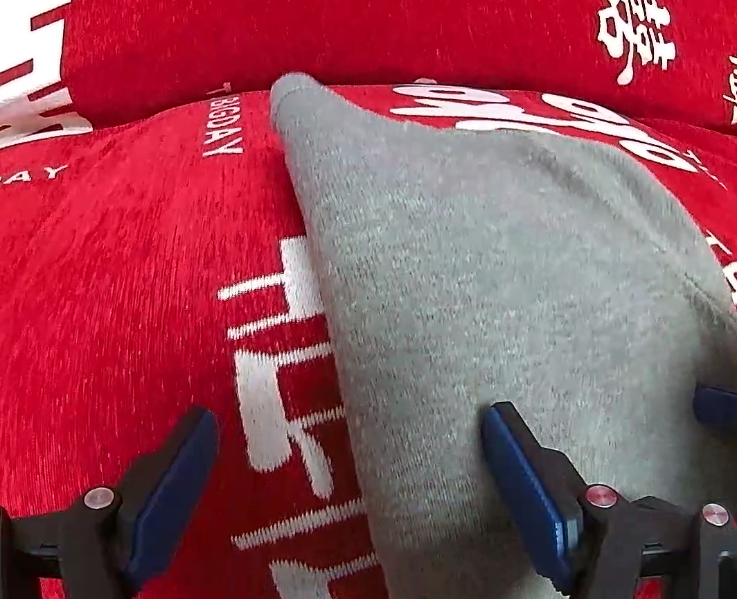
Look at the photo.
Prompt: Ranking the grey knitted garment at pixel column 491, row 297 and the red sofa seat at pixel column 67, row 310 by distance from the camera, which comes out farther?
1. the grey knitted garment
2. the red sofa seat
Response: 2

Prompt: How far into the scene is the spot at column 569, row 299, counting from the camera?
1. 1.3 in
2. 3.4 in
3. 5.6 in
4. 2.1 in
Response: 3

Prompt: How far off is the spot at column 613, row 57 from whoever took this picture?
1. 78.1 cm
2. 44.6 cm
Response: 2

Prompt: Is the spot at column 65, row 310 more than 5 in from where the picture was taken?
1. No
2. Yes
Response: 2

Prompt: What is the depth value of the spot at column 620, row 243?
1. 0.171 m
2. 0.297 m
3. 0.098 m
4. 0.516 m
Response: 1

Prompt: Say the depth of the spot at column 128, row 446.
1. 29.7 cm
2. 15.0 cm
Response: 2

